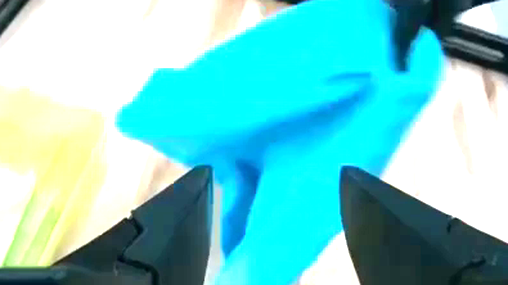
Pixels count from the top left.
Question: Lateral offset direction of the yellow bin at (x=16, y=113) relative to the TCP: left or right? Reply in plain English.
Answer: Left, no doubt.

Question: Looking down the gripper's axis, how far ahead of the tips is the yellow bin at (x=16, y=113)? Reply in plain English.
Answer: The yellow bin at (x=16, y=113) is 30.0 cm ahead.

